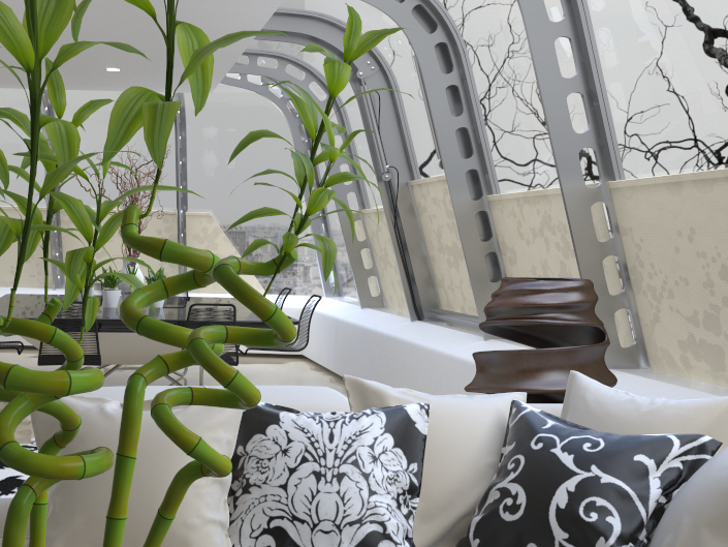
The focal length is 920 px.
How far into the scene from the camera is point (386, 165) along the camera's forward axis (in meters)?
7.74

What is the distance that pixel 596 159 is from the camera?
4.99 metres

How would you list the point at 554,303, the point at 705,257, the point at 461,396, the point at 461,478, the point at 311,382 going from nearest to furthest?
the point at 461,478 → the point at 461,396 → the point at 554,303 → the point at 705,257 → the point at 311,382

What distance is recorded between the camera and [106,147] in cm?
101

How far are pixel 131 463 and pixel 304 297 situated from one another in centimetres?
1025

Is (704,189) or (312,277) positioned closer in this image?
(704,189)

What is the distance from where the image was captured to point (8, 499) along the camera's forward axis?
2.92 m

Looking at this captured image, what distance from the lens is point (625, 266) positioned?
5.05m

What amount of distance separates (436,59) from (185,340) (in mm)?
5684

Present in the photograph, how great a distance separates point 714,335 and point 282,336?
405 centimetres

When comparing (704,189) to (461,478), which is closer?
(461,478)

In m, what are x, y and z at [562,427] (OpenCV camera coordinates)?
(0.53, 0.42, 2.51)

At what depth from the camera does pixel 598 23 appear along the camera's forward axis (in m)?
4.77

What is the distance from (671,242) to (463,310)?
301 centimetres

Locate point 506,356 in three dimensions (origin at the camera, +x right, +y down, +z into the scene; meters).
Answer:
(0.62, 0.36, 4.02)

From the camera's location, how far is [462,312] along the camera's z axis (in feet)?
24.6

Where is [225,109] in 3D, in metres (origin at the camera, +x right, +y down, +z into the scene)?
(-1.62, -1.92, 10.65)

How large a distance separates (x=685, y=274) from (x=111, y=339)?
14.5 feet

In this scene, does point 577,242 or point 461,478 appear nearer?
point 461,478

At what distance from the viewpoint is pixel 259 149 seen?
35.6 feet

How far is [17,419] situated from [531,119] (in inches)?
205

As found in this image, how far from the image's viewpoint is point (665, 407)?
2.63 metres

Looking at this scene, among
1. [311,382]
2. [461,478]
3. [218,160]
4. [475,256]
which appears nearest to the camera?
[461,478]
